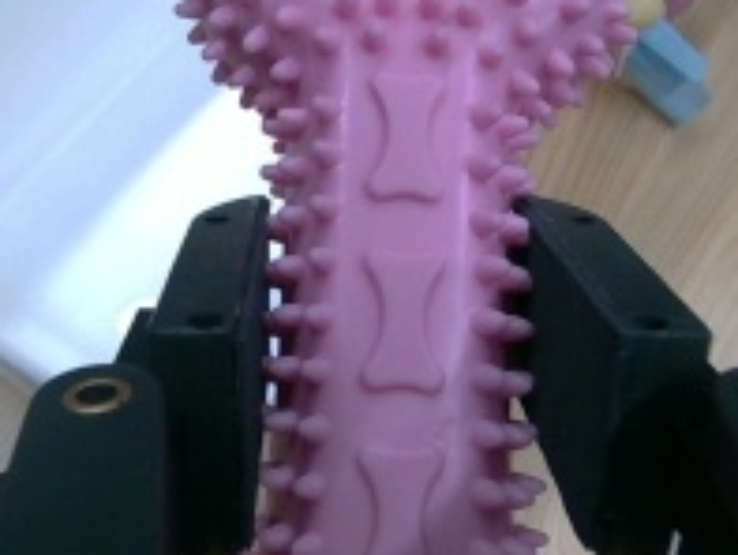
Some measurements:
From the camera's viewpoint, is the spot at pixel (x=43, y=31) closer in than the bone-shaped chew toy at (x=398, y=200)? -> No
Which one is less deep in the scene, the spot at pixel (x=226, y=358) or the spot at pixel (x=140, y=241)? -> The closer one is the spot at pixel (x=226, y=358).
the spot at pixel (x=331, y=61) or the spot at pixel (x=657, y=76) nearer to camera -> Should be the spot at pixel (x=331, y=61).
